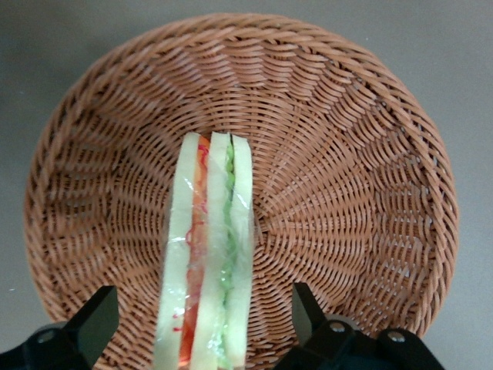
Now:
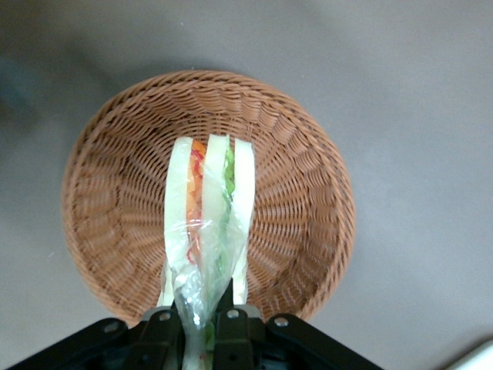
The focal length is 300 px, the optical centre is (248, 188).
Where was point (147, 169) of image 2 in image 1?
[151, 168]
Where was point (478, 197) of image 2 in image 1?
out of view
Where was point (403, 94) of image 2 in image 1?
out of view
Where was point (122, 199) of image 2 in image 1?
[115, 210]
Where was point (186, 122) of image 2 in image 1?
[209, 101]
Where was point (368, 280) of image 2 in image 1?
[446, 314]
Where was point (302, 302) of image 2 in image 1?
hidden
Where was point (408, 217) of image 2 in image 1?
out of view
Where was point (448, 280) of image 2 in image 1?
out of view
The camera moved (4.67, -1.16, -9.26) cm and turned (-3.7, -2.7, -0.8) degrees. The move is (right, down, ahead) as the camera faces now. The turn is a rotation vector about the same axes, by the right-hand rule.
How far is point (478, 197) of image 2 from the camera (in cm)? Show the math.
Same point in image 1: out of view, so can't triangulate
Estimated depth ≈ 33.1 cm
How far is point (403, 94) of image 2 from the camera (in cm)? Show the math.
Same point in image 1: out of view, so can't triangulate
Estimated depth ≈ 30.9 cm
